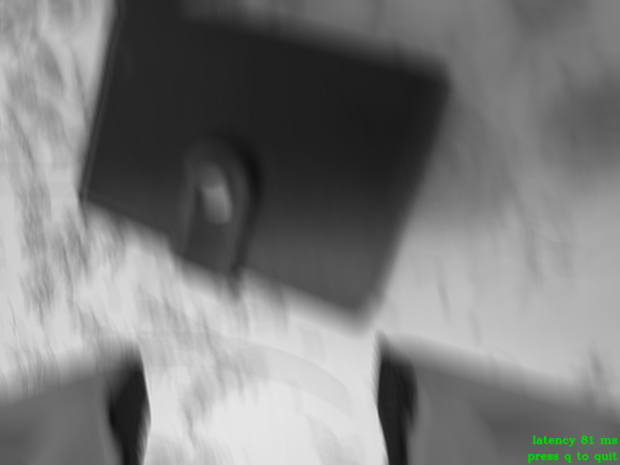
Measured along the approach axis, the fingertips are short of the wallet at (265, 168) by 2.7 inches.
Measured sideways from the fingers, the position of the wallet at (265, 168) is 0.1 inches right.
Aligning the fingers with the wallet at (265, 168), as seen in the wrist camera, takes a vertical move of 0.3 inches up.
